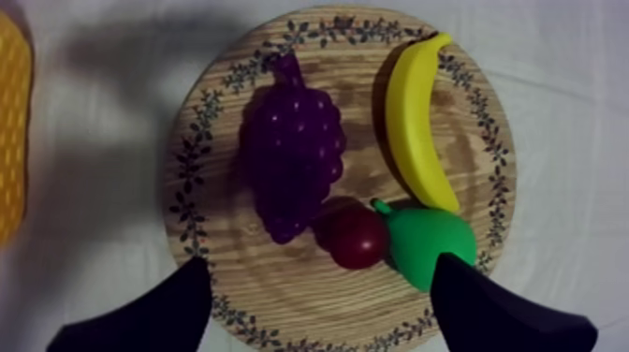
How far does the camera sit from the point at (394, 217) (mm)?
294mm

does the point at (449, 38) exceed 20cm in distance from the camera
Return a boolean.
true

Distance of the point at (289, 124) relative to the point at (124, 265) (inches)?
7.4in

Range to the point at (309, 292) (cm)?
30.8cm

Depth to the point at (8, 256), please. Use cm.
25.4cm

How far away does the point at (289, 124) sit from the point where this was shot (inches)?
9.5in

